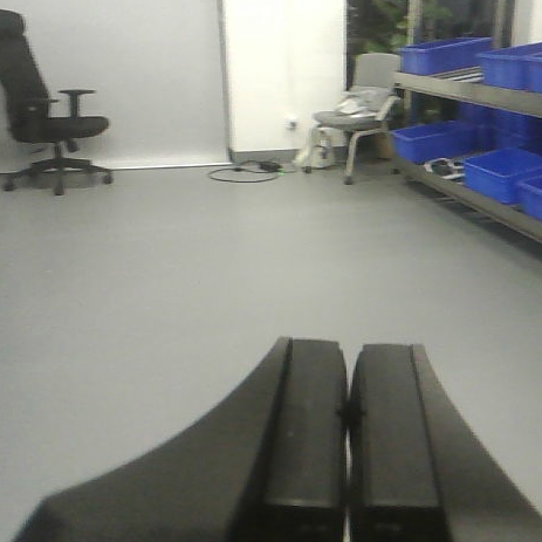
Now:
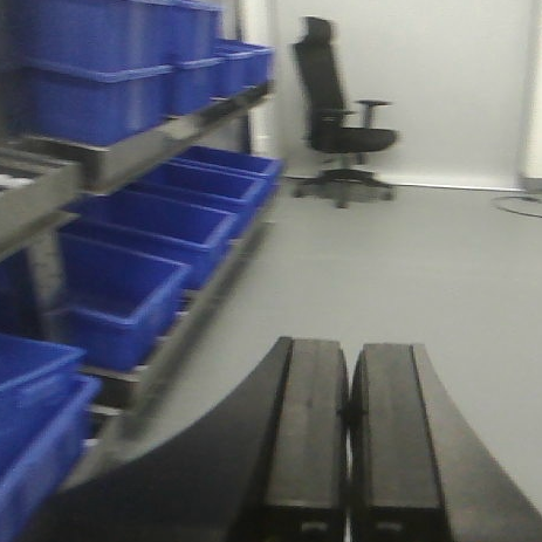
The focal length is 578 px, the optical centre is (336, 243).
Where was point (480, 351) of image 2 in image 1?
[507, 362]
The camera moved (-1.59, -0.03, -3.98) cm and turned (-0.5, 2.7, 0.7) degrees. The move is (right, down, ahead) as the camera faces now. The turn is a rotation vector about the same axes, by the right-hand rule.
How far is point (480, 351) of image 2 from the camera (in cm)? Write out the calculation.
Same point in image 1: (507, 362)
Lens distortion: small
With the camera's turn undone = (507, 362) rotated by (0.5, -2.7, -0.7) degrees = (479, 353)
Disparity in y = 353 − 351 = 2 px, too small to triangulate
Estimated depth ≈ 193.0 cm
